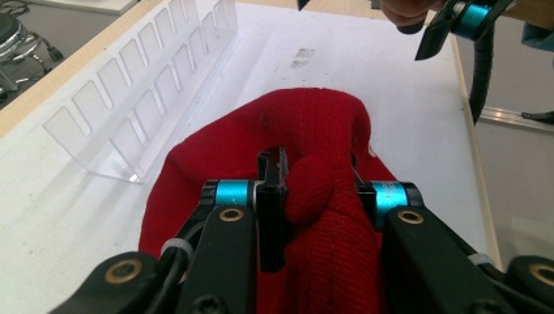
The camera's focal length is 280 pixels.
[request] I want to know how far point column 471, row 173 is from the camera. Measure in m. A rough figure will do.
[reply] Roughly 0.28 meters.
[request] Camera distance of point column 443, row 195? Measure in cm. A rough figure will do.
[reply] 27 centimeters from the camera.
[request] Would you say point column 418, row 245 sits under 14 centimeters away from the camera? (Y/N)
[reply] Y
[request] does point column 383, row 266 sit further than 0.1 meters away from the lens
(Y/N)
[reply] N
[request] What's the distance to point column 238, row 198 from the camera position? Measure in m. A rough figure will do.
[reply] It's about 0.09 meters away.
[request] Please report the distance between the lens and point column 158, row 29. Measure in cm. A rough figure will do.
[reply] 35 centimeters or so.
